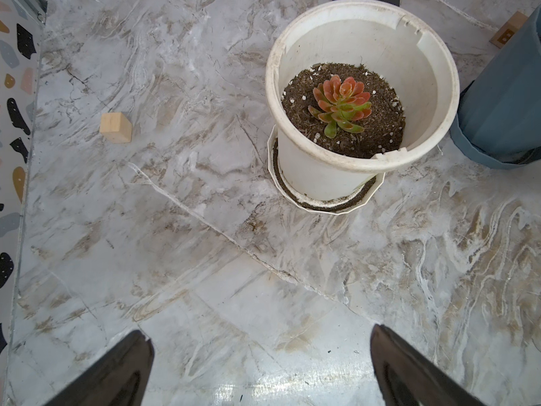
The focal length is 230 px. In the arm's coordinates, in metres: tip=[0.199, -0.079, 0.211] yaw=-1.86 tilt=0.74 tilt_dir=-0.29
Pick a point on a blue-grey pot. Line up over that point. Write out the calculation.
Blue-grey pot: pixel (516, 105)
Where the gripper would land: (261, 299)
Offset right in the image: about 0.283 m
Offset up in the image: about 0.195 m
Image right, in the arm's axes = (cos(yaw), sin(yaw)) = (cos(-1.86), sin(-1.86)) = (-0.285, -0.958)
Image up, in the arm's axes = (-sin(yaw), cos(yaw)) = (0.958, -0.285)
Move = offset right * image right + offset up * image up = 0.283 * (-0.285, -0.958) + 0.195 * (0.958, -0.285) = (0.106, -0.327) m
Target = tip + move = (0.199, -0.079) + (0.106, -0.327) = (0.305, -0.406) m
Distance to move = sqrt(0.106^2 + (-0.327)^2) = 0.344 m
Lined up already (within 0.02 m)? 0.344 >= 0.02, so no
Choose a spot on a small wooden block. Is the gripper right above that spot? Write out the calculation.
Small wooden block: pixel (115, 127)
Where the gripper would land: (261, 299)
Offset right in the image: about -0.206 m
Offset up in the image: about 0.220 m
Image right, in the arm's axes = (cos(yaw), sin(yaw)) = (cos(-1.86), sin(-1.86)) = (-0.285, -0.958)
Image up, in the arm's axes = (-sin(yaw), cos(yaw)) = (0.958, -0.285)
Move = offset right * image right + offset up * image up = -0.206 * (-0.285, -0.958) + 0.220 * (0.958, -0.285) = (0.269, 0.135) m
Target = tip + move = (0.199, -0.079) + (0.269, 0.135) = (0.468, 0.056) m
Distance to move = sqrt(0.269^2 + 0.135^2) = 0.301 m
Lined up (within 0.02 m)? 0.301 >= 0.02, so no
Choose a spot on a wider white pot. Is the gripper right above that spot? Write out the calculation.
Wider white pot: pixel (271, 105)
Where the gripper would land: (261, 299)
Offset right in the image: about 0.010 m
Offset up in the image: about 0.158 m
Image right, in the arm's axes = (cos(yaw), sin(yaw)) = (cos(-1.86), sin(-1.86)) = (-0.285, -0.958)
Image up, in the arm's axes = (-sin(yaw), cos(yaw)) = (0.958, -0.285)
Move = offset right * image right + offset up * image up = 0.010 * (-0.285, -0.958) + 0.158 * (0.958, -0.285) = (0.149, -0.055) m
Target = tip + move = (0.199, -0.079) + (0.149, -0.055) = (0.348, -0.134) m
Distance to move = sqrt(0.149^2 + (-0.055)^2) = 0.159 m
Lined up (within 0.02 m)? 0.159 >= 0.02, so no
